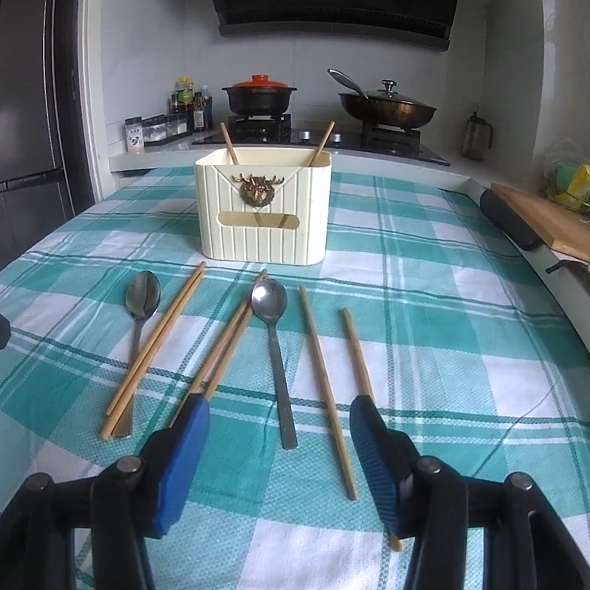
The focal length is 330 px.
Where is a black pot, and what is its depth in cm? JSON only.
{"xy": [249, 101], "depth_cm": 89.6}
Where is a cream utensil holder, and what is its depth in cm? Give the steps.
Location: (263, 209)
Endpoints: (197, 200), (328, 208)
Span in the image = √((328 - 197)² + (208 - 200)²) = 131 px
Actual span ≈ 15.6 cm
Distance = focal length × actual span / span in the image = 330 × 15.6 / 131 = 39.3 cm
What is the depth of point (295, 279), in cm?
38.0
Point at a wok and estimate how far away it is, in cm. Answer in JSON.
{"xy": [388, 108], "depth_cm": 77.8}
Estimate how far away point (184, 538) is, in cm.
15.5
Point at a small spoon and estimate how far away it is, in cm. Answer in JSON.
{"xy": [266, 296], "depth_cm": 32.3}
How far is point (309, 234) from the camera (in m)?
0.379
